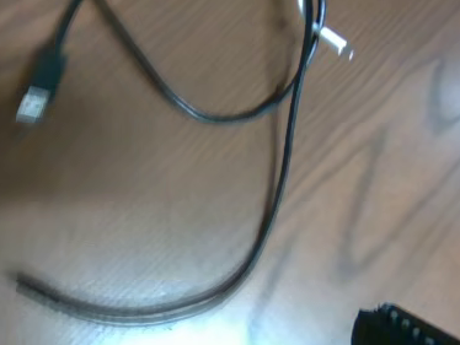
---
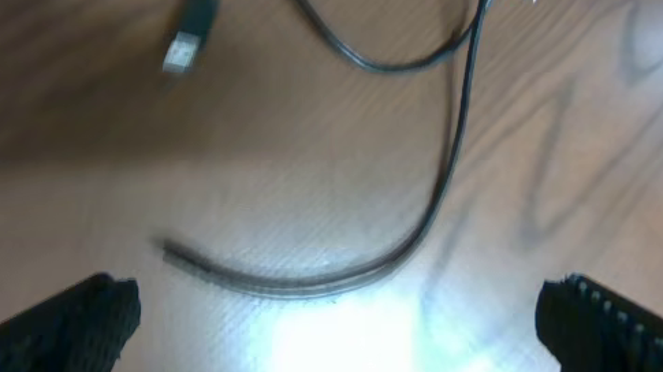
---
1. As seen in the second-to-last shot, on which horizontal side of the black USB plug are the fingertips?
Right
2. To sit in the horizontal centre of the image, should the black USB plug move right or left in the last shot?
Right
